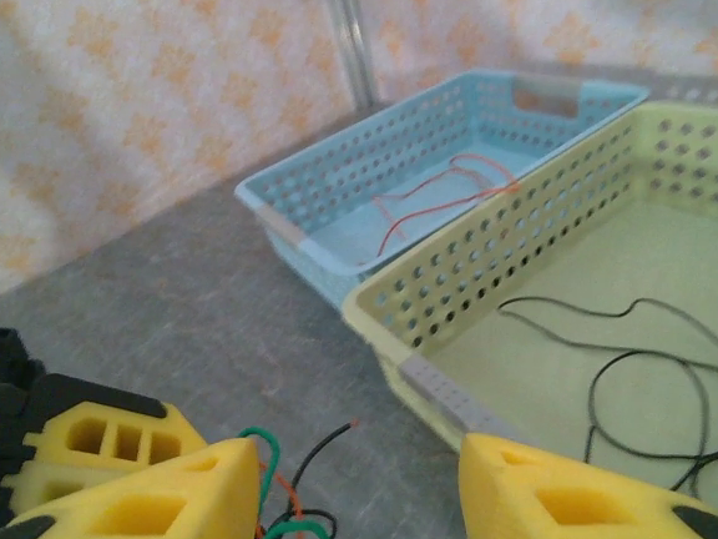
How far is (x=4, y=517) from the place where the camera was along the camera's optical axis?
0.118 meters

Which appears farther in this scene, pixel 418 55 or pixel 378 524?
pixel 418 55

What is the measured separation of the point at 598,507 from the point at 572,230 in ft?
1.102

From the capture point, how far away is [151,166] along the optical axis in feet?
2.144

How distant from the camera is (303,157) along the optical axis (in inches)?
18.27

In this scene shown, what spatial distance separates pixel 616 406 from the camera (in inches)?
10.53

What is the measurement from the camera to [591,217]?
381mm

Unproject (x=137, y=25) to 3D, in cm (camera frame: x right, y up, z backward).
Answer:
(-26.7, 29.4, -58.4)

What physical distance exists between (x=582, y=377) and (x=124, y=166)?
23.43 inches

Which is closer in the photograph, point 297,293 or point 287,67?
point 297,293

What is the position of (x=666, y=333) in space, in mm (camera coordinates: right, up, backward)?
(187, -39, -295)

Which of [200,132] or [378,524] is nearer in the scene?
[378,524]

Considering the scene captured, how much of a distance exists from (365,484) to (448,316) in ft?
0.402

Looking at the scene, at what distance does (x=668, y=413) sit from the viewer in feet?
0.841

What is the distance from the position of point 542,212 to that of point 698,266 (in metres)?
0.109

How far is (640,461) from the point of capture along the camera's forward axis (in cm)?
24.1

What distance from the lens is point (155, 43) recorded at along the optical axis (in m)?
0.601

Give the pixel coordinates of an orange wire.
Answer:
(431, 210)
